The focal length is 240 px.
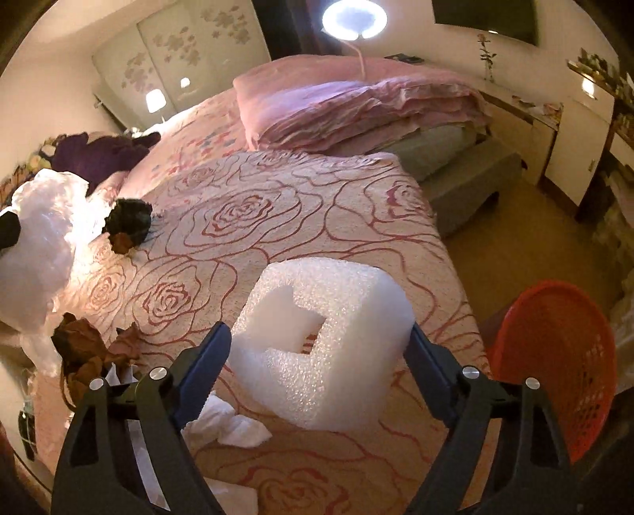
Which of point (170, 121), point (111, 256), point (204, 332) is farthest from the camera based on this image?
point (170, 121)

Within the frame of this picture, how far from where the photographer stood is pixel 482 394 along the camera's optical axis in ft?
0.179

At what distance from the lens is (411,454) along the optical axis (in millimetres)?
100

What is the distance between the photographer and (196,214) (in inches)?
10.78

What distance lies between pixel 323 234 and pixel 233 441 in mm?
174

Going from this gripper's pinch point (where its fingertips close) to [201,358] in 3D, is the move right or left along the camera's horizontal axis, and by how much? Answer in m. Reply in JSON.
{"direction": "left", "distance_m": 0.044}

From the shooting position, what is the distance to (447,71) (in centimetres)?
60.8

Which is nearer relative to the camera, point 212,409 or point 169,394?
point 169,394

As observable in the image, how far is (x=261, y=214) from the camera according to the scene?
24.4 cm

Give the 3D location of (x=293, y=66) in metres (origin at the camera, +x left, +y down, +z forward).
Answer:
(0.113, -1.054, 1.010)

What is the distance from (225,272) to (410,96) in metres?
0.667

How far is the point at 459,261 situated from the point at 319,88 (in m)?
0.762

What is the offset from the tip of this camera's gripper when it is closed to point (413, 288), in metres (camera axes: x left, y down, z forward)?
(-0.069, -0.017, 0.034)

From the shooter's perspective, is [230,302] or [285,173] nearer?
[230,302]

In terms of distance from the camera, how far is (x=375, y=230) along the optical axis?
7.92 inches

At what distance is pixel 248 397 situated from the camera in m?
0.139

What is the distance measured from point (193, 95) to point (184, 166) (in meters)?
2.873

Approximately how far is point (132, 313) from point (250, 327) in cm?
18.3

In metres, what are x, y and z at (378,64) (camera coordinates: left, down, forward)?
(-0.291, -0.892, 0.815)

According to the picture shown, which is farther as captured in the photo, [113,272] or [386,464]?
[113,272]

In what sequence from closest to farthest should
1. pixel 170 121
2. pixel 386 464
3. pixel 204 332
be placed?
pixel 386 464 < pixel 204 332 < pixel 170 121

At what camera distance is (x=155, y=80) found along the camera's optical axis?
2.044m

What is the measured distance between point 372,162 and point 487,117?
0.852 metres

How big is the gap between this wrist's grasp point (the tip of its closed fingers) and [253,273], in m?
0.092

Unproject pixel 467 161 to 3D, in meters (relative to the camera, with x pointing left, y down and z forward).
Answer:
(-0.549, -0.356, 0.700)

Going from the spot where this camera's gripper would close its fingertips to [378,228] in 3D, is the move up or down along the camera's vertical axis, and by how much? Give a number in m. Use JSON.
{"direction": "up", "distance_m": 0.064}

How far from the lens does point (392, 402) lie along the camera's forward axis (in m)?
0.122
